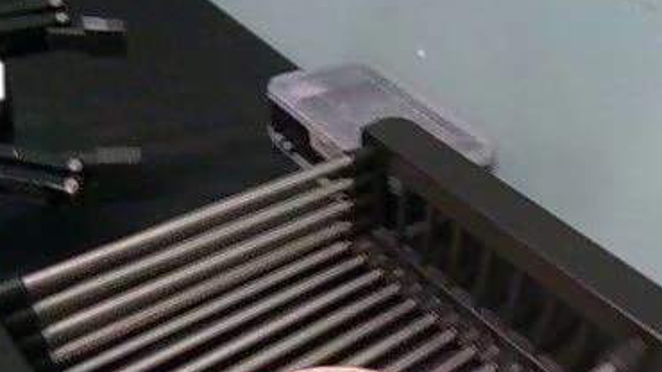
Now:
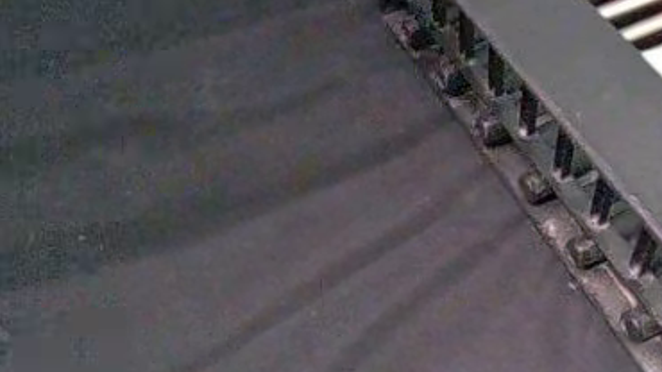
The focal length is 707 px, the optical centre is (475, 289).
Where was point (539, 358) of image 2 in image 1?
out of view
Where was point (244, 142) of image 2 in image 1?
out of view
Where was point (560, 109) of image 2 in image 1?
out of view
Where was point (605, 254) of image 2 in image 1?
out of view
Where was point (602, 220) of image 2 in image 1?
out of view
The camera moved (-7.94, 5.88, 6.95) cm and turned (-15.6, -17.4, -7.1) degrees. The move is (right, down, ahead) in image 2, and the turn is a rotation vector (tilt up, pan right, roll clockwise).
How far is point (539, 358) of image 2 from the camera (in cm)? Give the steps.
Same point in image 1: out of view, so can't triangulate
Depth by eye ≈ 23.0 cm
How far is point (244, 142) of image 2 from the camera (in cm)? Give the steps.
Same point in image 1: out of view, so can't triangulate
Depth by eye ≈ 28.2 cm
